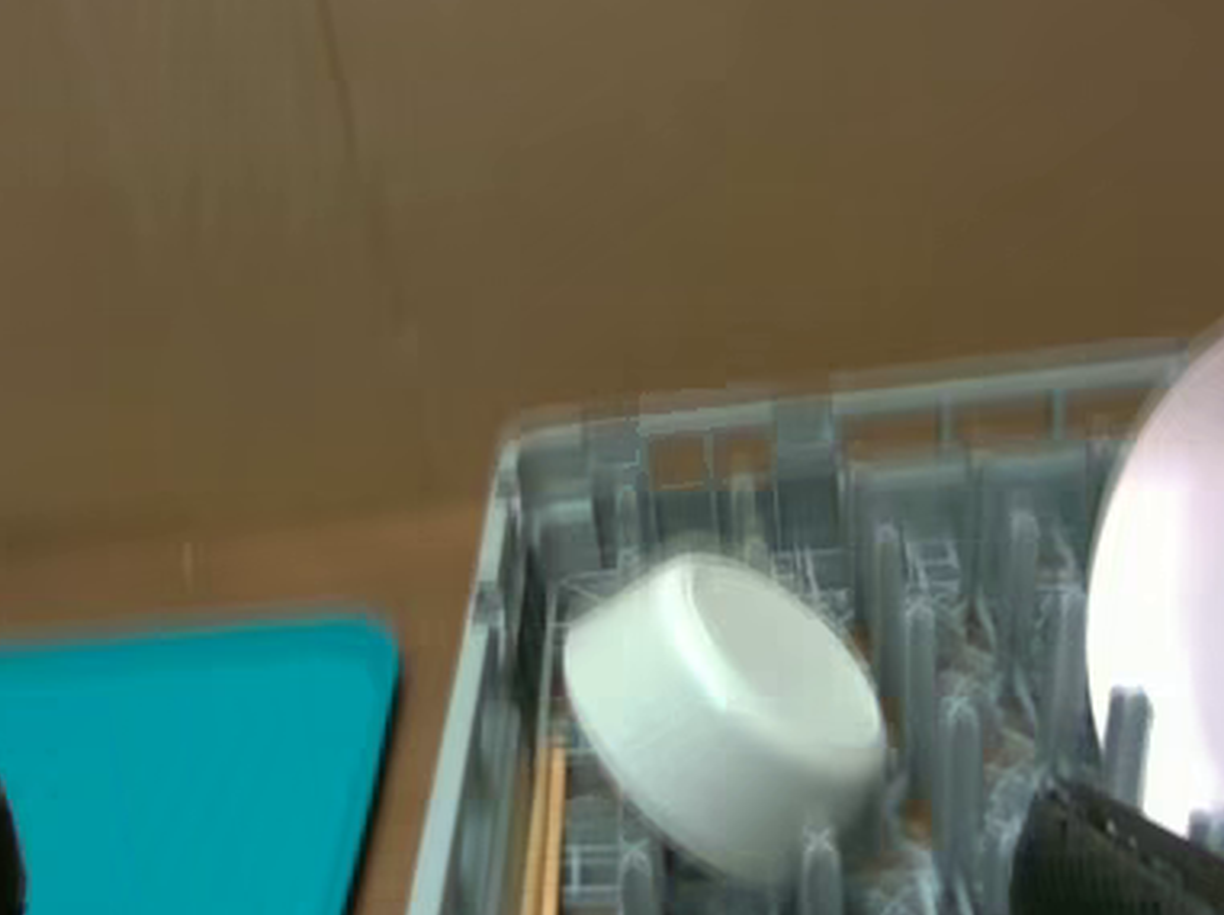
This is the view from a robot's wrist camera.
grip width for the white bowl located at (724, 698):
10 centimeters
greater camera distance (the white bowl located at (724, 698), the grey dish rack):
The grey dish rack
true distance the grey dish rack located at (901, 486) to the white bowl located at (724, 698):
24 centimeters
